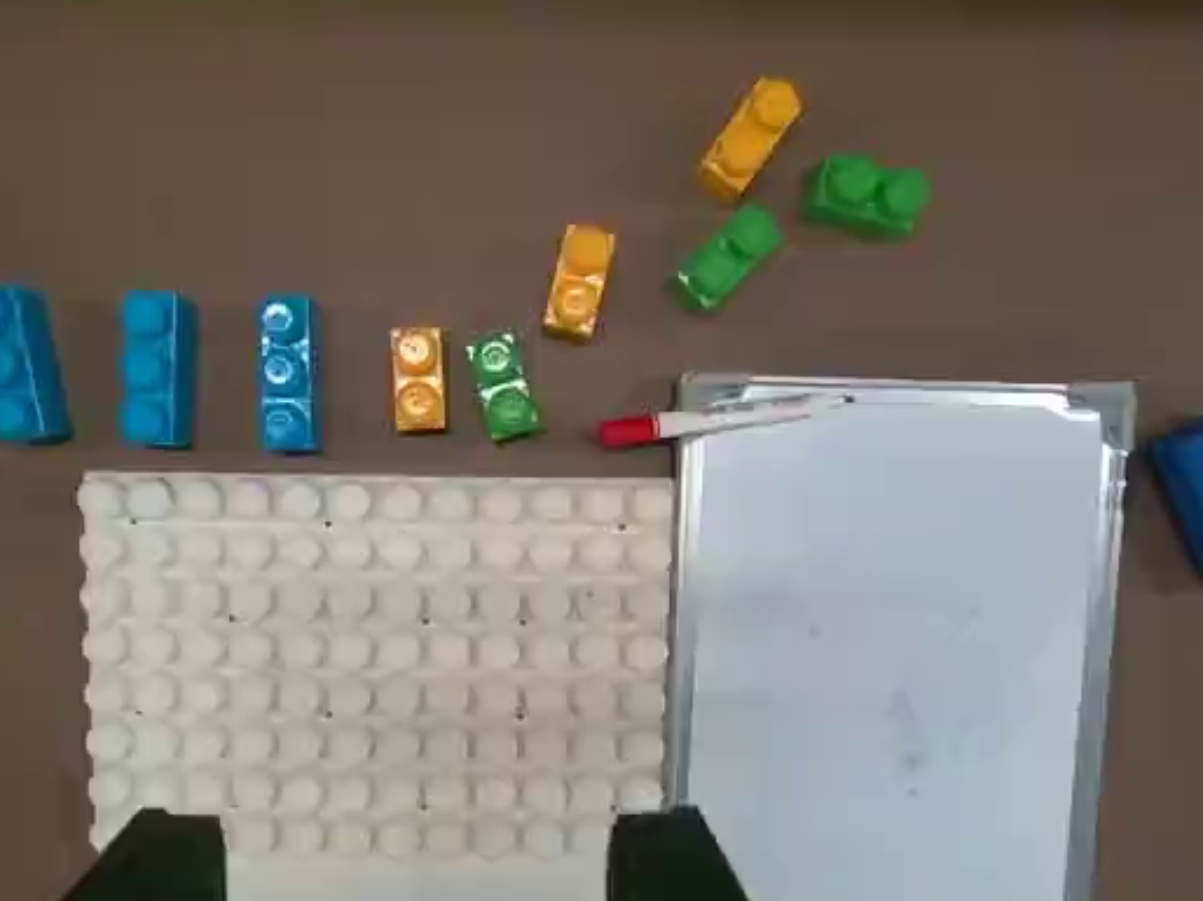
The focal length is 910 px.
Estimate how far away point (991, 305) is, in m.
0.589
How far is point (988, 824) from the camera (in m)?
0.602
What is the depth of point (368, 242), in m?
0.587
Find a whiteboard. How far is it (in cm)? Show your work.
Location: (883, 675)
Opposite edges: (667, 694), (1105, 706)
Size in pixels = sqrt((1105 - 667)^2 + (706 - 694)^2) = 438 px
True size: about 29.4 cm
Distance = focal length * true size / size in pixels = 910 * 29.4 / 438 = 61.1 cm
